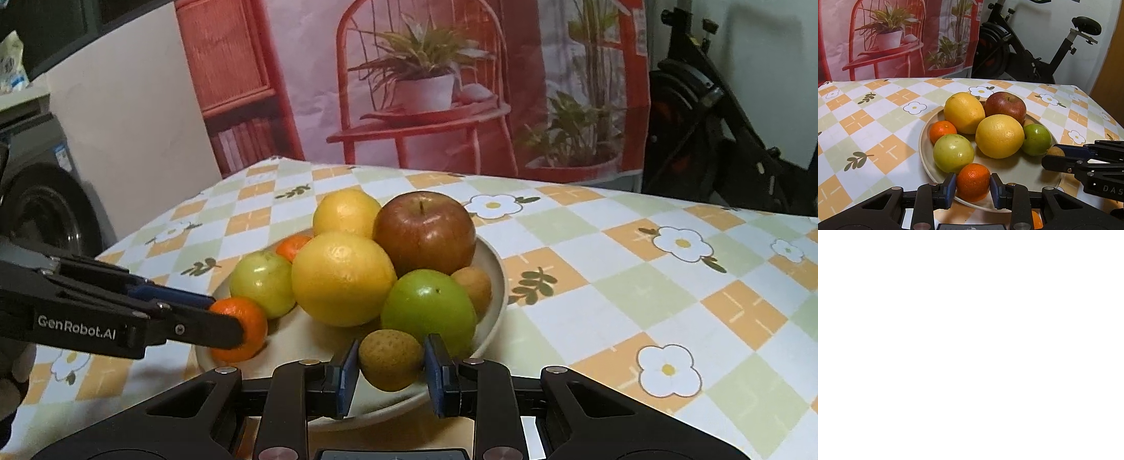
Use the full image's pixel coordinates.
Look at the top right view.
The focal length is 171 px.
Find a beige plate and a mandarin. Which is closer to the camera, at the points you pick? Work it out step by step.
Beige plate: pixel (924, 142), depth: about 21.2 cm
Mandarin: pixel (973, 184), depth: about 14.3 cm
Depths: 14.3 < 21.2
Closer: mandarin
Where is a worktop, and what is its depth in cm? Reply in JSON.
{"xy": [861, 123], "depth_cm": 24.9}
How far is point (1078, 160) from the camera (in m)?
0.154
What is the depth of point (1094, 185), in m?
0.121
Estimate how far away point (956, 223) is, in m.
0.160
